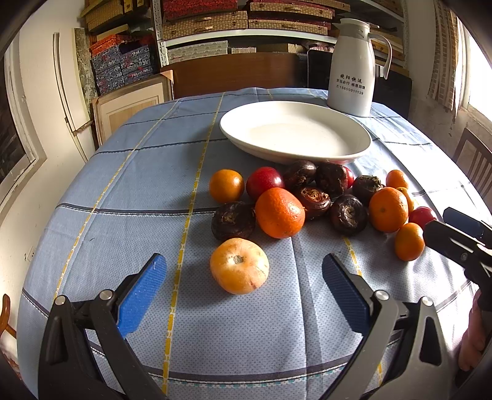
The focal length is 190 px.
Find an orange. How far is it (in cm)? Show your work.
Position in the image: (280, 214)
Endpoints: (260, 195), (297, 232)
Span in the image = sqrt((297 - 260)^2 + (232 - 195)^2) = 52 px
Real span ≈ 4.4 cm
Distance = focal length * real span / span in the image = 190 * 4.4 / 52 = 16.1 cm
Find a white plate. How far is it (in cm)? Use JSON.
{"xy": [284, 132], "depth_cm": 31.3}
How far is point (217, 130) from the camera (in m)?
0.352
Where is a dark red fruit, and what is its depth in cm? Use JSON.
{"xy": [316, 202], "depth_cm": 17.7}
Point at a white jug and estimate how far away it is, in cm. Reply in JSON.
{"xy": [352, 74], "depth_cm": 34.9}
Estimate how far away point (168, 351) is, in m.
0.101
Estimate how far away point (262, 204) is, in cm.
15.5
